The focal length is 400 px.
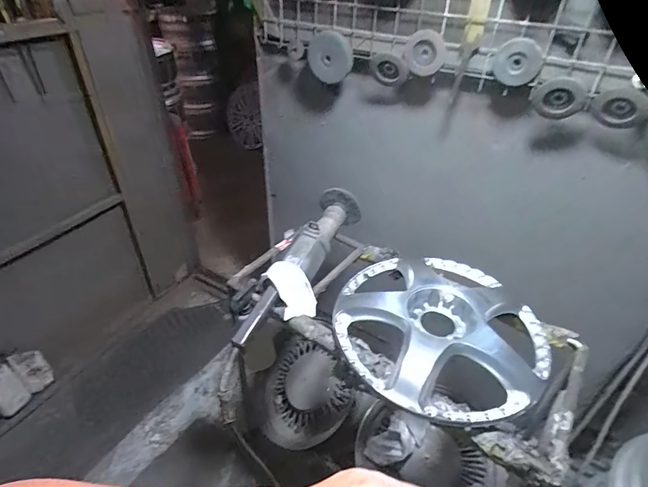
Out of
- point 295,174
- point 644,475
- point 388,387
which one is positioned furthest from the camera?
point 295,174

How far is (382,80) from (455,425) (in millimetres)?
792

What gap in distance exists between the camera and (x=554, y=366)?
0.910 m

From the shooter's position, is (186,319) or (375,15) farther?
(186,319)

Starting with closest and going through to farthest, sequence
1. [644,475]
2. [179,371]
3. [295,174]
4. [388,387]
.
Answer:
[388,387] < [644,475] < [295,174] < [179,371]

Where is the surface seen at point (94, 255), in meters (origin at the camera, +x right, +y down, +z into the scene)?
(-0.919, 0.047, 1.594)

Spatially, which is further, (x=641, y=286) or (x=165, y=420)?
(x=165, y=420)

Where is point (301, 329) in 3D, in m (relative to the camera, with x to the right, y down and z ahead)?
(-0.047, 0.181, 0.837)

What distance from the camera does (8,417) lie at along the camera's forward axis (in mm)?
1267

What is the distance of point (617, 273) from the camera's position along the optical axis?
944mm

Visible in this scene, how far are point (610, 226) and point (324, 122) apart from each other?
2.600 feet

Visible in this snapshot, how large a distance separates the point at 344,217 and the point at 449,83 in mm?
418

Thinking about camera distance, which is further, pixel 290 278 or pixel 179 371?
pixel 179 371

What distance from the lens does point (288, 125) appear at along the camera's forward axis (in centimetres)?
121.8

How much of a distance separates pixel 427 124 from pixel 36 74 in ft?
3.465

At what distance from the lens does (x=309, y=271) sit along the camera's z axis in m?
0.952

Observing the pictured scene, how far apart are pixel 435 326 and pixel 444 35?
0.630m

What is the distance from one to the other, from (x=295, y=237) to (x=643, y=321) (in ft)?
2.800

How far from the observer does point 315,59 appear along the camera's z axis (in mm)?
1042

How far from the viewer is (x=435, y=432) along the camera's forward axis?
1.039 meters

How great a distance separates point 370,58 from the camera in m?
0.974

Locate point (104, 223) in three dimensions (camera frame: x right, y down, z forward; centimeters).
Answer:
(-83.0, -7.7, 150.5)

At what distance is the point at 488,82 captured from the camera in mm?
863
